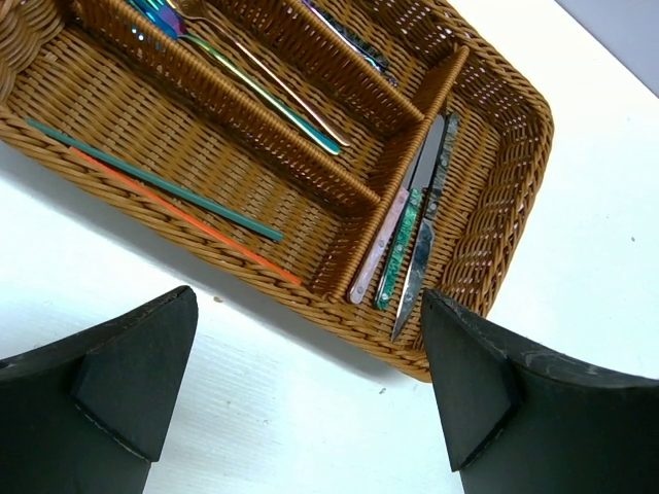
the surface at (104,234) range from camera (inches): 11.3
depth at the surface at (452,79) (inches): 13.4
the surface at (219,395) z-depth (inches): 12.2
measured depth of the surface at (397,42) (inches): 15.2
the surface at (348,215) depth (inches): 13.7
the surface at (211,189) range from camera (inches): 12.2
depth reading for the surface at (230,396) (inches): 12.3
